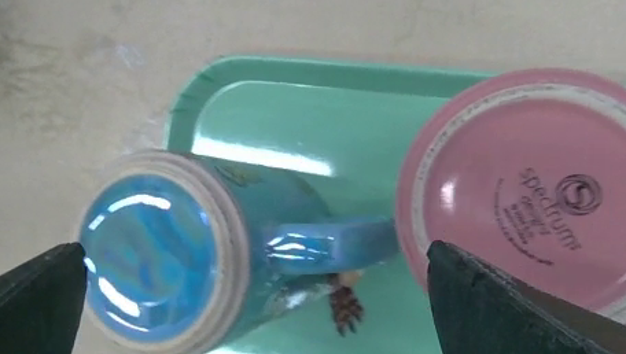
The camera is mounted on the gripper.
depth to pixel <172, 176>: 221 mm
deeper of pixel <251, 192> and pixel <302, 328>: pixel <302, 328>
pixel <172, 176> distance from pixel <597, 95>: 143 mm
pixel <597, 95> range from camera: 180 mm
